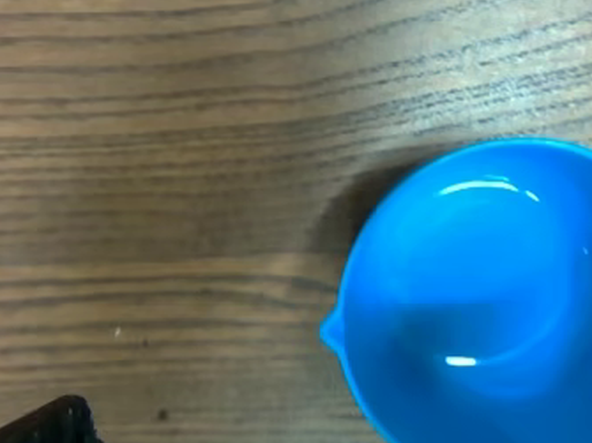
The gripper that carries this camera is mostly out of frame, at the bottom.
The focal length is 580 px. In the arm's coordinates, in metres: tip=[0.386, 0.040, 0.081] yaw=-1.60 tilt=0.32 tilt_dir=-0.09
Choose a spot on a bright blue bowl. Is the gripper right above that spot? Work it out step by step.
Bright blue bowl: pixel (520, 320)
Where the gripper would land: (370, 328)
Offset right in the image ≈ 0.047 m
Offset up in the image ≈ -0.008 m
Image right, in the arm's axes = (cos(yaw), sin(yaw)) = (cos(-1.60), sin(-1.60)) = (-0.029, -1.000)
Image up, in the arm's axes = (-sin(yaw), cos(yaw)) = (1.000, -0.029)
Move = offset right × image right + offset up × image up = 0.047 × (-0.029, -1.000) + (-0.008) × (1.000, -0.029) = (-0.009, -0.047) m
Goal = tip + move = (0.386, 0.040) + (-0.009, -0.047) = (0.377, -0.007) m
Distance to move = √((-0.009)² + (-0.047)²) = 0.048 m
Lined up (within 0.02 m)? 0.048 ≥ 0.02, so no
